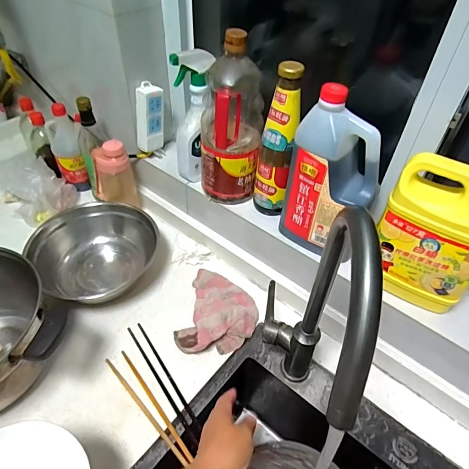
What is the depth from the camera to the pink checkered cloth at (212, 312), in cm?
65.7
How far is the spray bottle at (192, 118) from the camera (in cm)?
67.0
